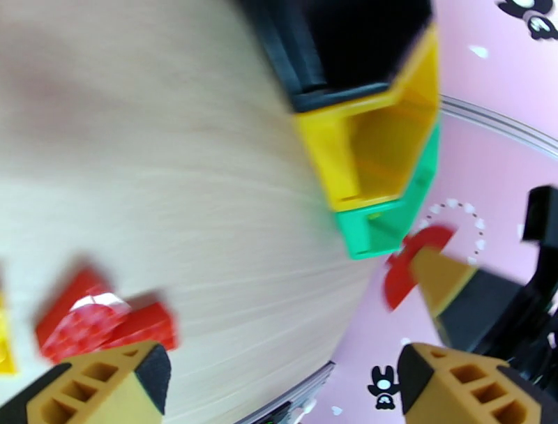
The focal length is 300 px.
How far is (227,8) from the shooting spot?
0.139 meters

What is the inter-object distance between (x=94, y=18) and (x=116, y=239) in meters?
0.122

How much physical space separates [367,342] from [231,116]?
678 mm

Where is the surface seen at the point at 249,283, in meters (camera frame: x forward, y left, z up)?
(0.266, 0.029, -0.060)

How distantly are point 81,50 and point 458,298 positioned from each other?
22.4cm

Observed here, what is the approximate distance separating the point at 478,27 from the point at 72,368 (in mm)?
525

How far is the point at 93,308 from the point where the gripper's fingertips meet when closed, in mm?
111

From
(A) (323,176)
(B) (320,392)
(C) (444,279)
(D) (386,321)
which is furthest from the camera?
(B) (320,392)

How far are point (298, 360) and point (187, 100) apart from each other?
456 mm

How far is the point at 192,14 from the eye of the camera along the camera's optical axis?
0.126 meters

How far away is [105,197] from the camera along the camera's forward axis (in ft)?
0.442

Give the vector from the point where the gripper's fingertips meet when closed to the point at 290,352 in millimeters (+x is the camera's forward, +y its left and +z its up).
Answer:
(331, -13, -160)

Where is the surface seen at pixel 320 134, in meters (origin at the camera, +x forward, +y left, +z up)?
(0.196, -0.027, 0.058)

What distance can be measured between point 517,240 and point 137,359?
0.711 metres

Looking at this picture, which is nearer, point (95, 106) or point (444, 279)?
point (95, 106)

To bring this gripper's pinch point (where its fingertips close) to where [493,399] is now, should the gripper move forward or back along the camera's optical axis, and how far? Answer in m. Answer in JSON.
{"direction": "back", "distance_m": 0.040}

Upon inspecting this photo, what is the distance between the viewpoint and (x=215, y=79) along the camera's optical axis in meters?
0.159

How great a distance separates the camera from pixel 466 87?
1.550 feet

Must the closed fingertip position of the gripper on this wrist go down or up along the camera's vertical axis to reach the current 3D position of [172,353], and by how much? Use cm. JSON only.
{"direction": "down", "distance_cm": 6.8}

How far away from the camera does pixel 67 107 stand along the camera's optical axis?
99 millimetres

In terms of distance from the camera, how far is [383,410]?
0.621 m

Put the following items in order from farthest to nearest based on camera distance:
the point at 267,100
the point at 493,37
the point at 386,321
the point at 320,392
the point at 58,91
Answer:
the point at 320,392 > the point at 386,321 > the point at 493,37 > the point at 267,100 > the point at 58,91

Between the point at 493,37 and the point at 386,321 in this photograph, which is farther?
the point at 386,321

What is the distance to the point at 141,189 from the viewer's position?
0.151 metres

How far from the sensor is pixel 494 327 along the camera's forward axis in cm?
11.7

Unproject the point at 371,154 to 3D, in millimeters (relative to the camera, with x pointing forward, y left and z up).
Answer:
(285, -92, 65)

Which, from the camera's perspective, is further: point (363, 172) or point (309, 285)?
point (309, 285)
